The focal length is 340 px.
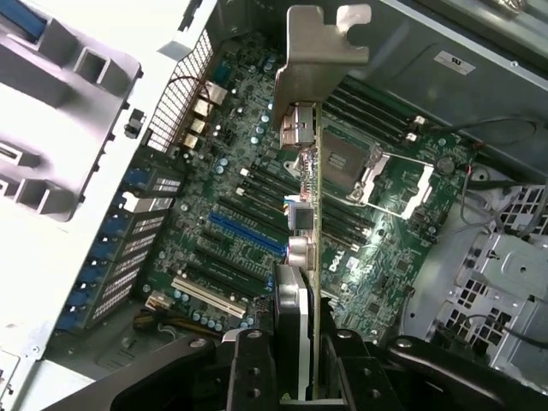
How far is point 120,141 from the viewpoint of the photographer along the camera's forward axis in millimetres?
222

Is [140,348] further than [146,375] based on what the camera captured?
Yes

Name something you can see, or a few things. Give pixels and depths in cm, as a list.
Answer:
- silver bracket (318, 51): 9.3 cm
- open CPU socket (368, 167): 37.4 cm
- gpu (301, 218): 14.0 cm
- motherboard (214, 188): 37.4 cm

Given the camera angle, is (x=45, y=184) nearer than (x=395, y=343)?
No

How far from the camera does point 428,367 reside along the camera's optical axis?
92 mm

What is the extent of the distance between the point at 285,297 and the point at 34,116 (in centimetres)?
39.7

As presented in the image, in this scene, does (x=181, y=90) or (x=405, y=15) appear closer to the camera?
(x=405, y=15)

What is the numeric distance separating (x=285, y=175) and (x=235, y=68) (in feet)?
0.426

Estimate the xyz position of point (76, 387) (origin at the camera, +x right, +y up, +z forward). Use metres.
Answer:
(-0.137, -0.124, 0.232)

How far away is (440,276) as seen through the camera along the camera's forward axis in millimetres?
397

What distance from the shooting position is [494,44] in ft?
0.763

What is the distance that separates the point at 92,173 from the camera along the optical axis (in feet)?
1.272

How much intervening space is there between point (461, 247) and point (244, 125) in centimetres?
29.0

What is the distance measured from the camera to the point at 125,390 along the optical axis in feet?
0.254

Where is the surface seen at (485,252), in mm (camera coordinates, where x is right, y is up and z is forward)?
(200, -40, 314)

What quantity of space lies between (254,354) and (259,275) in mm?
286

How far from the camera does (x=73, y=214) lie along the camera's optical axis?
1.276ft

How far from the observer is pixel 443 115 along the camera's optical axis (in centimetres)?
36.2
